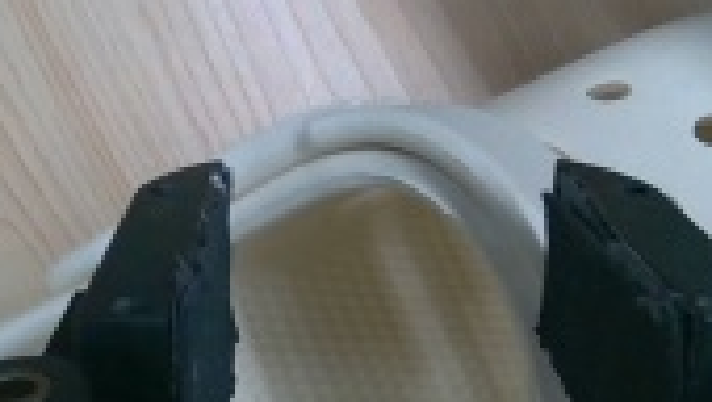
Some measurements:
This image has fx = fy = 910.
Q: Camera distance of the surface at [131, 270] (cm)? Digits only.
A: 8.0
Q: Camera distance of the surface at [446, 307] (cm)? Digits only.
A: 20.9
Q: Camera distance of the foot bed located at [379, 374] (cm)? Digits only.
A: 20.7
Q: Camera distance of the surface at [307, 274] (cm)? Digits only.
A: 21.1
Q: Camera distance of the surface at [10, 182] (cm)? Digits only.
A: 21.8
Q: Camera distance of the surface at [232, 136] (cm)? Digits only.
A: 22.9
